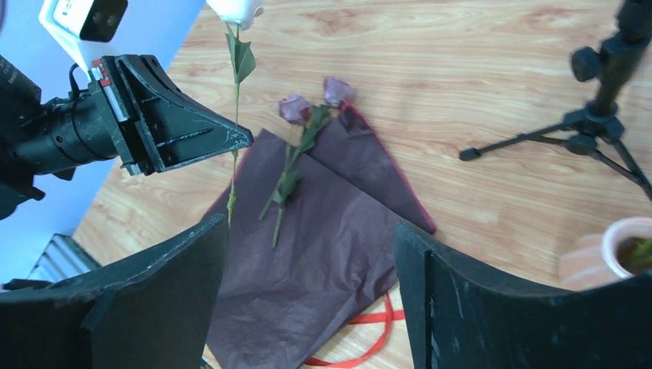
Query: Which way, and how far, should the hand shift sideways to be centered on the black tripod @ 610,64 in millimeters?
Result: Right by 184 millimeters.
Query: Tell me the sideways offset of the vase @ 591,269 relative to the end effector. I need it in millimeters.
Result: Right by 179 millimeters.
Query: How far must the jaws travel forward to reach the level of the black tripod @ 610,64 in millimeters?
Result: 105 millimeters.
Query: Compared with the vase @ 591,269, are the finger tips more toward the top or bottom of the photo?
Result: Top.
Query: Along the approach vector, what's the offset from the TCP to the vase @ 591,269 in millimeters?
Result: 10 millimeters.
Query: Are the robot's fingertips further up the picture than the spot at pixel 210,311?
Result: Yes.
